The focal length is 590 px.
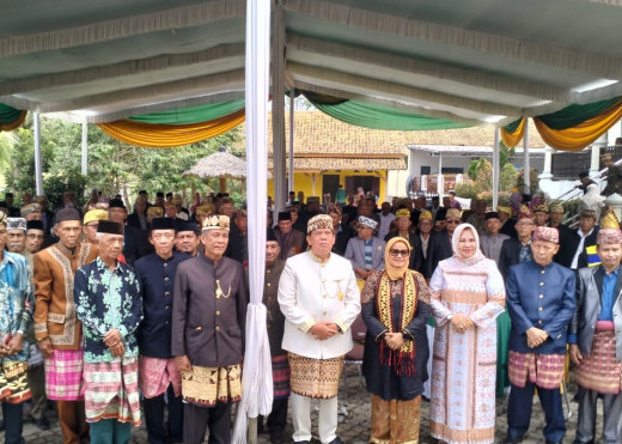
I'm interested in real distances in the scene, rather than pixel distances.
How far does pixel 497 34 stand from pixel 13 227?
4.97 metres

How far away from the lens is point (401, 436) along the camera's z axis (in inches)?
162

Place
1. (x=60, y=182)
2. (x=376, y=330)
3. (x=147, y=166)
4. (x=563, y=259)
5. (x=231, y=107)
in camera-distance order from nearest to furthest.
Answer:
(x=376, y=330) → (x=563, y=259) → (x=231, y=107) → (x=60, y=182) → (x=147, y=166)

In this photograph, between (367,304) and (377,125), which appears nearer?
(367,304)

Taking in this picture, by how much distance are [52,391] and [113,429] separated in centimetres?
47

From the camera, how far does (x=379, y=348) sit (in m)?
4.08

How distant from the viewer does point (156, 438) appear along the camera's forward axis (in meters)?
4.01

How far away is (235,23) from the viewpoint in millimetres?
6858

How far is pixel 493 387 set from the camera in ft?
13.6

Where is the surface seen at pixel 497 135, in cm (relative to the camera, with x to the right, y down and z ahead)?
(353, -163, 1158)

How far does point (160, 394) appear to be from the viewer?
392cm

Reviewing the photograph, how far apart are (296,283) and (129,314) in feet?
3.64

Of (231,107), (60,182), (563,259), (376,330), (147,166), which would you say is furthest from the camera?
(147,166)

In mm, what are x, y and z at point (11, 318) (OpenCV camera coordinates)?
(-1921, 621, 3706)

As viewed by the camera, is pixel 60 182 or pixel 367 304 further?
pixel 60 182

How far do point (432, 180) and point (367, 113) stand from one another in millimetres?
13907

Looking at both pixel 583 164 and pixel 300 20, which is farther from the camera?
pixel 583 164

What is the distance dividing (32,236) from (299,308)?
215 cm

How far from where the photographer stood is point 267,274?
13.9 ft

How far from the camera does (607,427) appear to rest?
4.25 metres

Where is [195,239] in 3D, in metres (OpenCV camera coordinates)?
(-0.82, 0.13, 4.20)

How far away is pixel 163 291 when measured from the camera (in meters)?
3.89

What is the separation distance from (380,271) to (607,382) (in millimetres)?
1708
